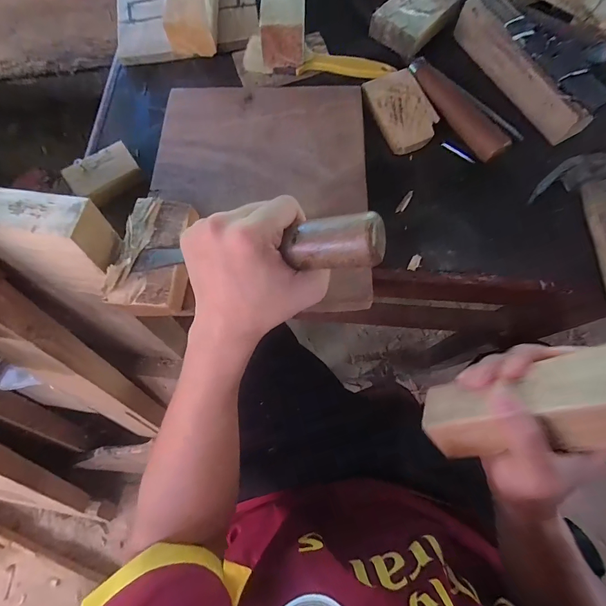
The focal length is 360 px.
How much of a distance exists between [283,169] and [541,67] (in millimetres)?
288

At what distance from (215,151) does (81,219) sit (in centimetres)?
16.4

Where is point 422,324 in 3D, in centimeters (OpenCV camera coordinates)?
(22.0, 4.0, 66.4)

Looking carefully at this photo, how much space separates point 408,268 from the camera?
36.8 centimetres

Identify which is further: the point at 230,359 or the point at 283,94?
the point at 283,94

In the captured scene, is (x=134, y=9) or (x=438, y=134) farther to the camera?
(x=134, y=9)

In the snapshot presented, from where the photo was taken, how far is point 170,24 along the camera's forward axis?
0.398 metres

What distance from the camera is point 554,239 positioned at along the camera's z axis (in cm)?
37.7

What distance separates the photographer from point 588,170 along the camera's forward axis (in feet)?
1.175

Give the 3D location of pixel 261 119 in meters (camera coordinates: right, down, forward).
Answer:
(-0.046, -0.201, 0.390)

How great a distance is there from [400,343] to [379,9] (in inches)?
31.14

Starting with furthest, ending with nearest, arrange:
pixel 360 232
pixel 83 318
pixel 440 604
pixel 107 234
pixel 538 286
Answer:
1. pixel 83 318
2. pixel 538 286
3. pixel 107 234
4. pixel 440 604
5. pixel 360 232

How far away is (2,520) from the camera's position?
94.3 centimetres

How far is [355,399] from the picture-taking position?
3.355 ft

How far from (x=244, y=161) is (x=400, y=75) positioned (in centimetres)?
20.5

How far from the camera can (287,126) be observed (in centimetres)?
38.7

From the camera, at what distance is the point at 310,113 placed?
0.389m

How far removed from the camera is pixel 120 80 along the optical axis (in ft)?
1.431

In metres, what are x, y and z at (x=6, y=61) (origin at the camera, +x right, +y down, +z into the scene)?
(-0.676, -0.551, 0.811)

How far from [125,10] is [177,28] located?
0.114 m

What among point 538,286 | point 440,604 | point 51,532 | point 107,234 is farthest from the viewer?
point 51,532

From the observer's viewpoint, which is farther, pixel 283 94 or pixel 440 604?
pixel 283 94

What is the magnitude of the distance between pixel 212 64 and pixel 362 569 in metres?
0.559
